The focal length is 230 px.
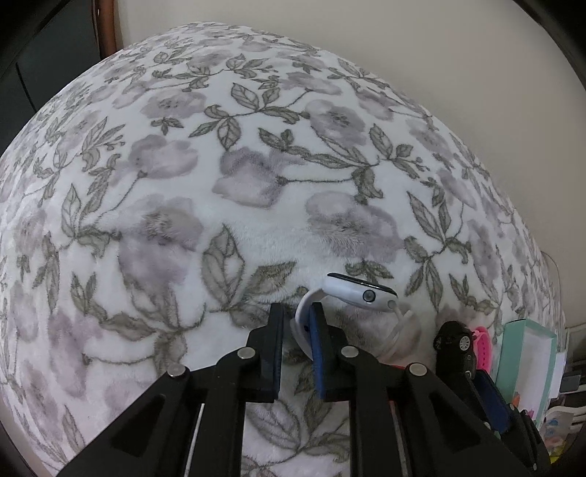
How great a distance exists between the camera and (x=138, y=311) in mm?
107

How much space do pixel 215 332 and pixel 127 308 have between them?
5.8cm

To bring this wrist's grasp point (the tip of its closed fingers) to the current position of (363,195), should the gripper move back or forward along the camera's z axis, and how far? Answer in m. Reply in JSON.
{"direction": "forward", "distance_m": 0.035}

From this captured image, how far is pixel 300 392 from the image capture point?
0.367 ft

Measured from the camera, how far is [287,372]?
0.375 feet

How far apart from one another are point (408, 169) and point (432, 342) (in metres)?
0.158

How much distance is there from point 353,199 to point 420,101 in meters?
0.287

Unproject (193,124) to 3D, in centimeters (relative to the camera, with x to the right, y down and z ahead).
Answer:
(-8.6, -11.1, 16.0)

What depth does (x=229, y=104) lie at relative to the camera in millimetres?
176

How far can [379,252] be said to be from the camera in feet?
0.495

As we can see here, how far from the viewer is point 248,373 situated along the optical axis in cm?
7.1

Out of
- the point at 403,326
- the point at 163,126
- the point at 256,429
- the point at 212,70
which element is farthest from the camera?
the point at 212,70

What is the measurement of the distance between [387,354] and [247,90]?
0.877ft

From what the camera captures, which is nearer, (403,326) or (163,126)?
(403,326)

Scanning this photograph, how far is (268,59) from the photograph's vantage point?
22.2 cm

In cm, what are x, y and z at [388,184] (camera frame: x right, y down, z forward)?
(8.3, -5.9, 17.5)

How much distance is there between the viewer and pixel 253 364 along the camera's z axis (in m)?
0.073

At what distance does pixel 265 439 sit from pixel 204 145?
8.21 inches

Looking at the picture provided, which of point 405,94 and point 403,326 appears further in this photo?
point 405,94

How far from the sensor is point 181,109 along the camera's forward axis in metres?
0.164

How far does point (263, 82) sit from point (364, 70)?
0.190m

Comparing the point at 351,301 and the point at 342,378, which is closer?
the point at 342,378

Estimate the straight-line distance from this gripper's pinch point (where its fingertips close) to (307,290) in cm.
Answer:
1.6

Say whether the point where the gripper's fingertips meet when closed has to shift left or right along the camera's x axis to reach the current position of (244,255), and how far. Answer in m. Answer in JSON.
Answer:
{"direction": "left", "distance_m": 0.028}

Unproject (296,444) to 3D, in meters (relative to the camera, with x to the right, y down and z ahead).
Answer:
(0.002, 0.115, 0.099)

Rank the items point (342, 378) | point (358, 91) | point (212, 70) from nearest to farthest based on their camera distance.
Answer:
point (342, 378), point (212, 70), point (358, 91)

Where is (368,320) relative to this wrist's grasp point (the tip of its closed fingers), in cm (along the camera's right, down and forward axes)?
(4.9, 0.9, 0.3)
